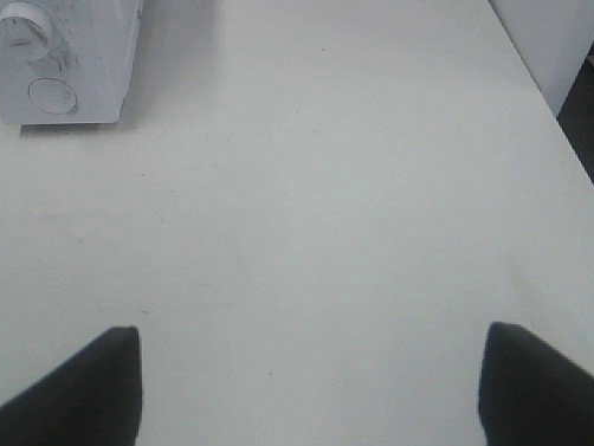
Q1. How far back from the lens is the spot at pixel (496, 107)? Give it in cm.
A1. 56.4 cm from the camera.

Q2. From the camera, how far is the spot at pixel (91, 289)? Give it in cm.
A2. 41.7 cm or so.

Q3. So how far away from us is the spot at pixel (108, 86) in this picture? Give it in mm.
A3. Maybe 477 mm.

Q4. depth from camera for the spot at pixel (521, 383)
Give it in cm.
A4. Looks like 10.2 cm.

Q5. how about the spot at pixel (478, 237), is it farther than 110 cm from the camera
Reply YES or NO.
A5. NO

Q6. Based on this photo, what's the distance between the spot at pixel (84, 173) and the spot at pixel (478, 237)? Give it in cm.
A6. My estimate is 32.0 cm.

